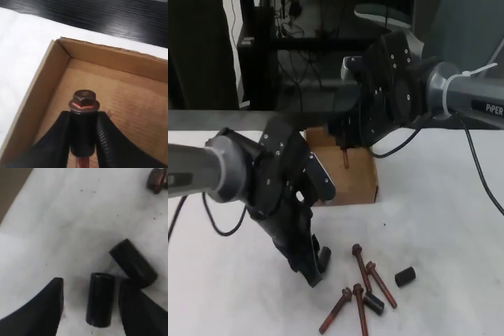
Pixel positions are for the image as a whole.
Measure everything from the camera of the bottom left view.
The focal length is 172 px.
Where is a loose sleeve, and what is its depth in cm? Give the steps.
Pixel: (99, 302)
Edges: (97, 327), (103, 273)
Apparent size = √((103 - 97)² + (327 - 273)²) = 54 px
True size ≈ 3.5 cm
Depth = focal length × true size / apparent size = 172 × 3.5 / 54 = 11.1 cm
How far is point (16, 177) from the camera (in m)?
0.14
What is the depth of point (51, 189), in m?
0.14
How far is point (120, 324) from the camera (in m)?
0.13
